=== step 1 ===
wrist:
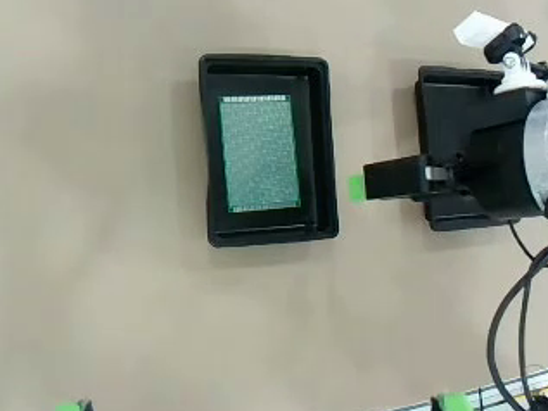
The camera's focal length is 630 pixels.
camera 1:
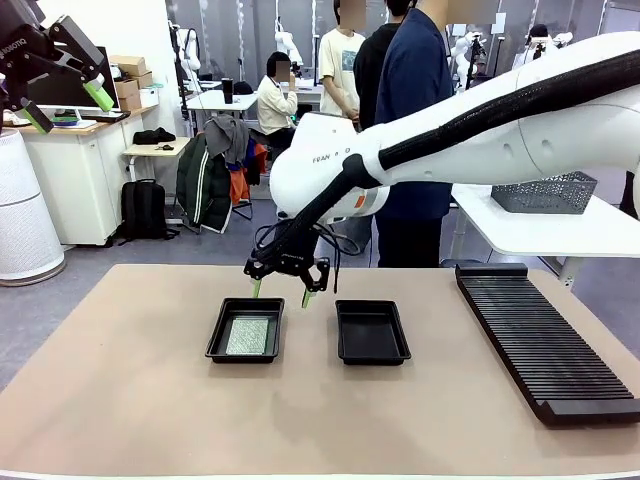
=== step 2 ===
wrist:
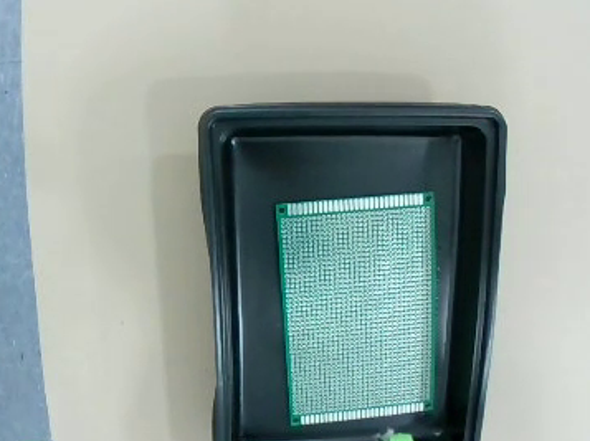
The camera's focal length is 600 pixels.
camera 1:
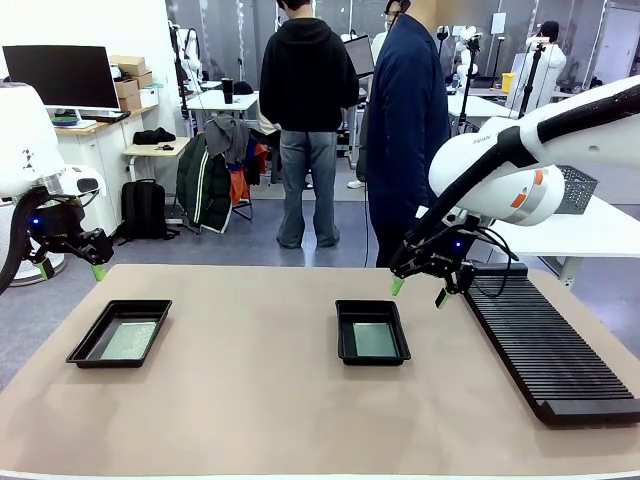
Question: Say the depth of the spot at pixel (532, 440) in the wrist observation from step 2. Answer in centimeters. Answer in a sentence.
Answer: Along the camera's viewing axis, the spot at pixel (532, 440) in the wrist observation from step 2 is 32.9 cm out.

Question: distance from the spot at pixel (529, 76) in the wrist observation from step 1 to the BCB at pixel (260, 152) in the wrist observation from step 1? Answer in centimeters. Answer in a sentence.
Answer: Taking depth into account, the spot at pixel (529, 76) in the wrist observation from step 1 and the BCB at pixel (260, 152) in the wrist observation from step 1 are 30.1 cm apart.

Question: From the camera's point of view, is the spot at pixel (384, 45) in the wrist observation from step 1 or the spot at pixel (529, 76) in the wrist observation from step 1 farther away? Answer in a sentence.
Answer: Of the spot at pixel (529, 76) in the wrist observation from step 1 and the spot at pixel (384, 45) in the wrist observation from step 1, the more remote from the camera is the spot at pixel (384, 45) in the wrist observation from step 1.

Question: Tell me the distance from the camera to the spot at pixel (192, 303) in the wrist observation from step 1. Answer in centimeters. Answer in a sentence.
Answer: From where the picture was taken, the spot at pixel (192, 303) in the wrist observation from step 1 is about 61.4 cm away.

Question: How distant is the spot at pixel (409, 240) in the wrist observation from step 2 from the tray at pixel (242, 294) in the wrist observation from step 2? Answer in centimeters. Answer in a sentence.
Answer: From the tray at pixel (242, 294) in the wrist observation from step 2 to the spot at pixel (409, 240) in the wrist observation from step 2 it is 8.8 cm.

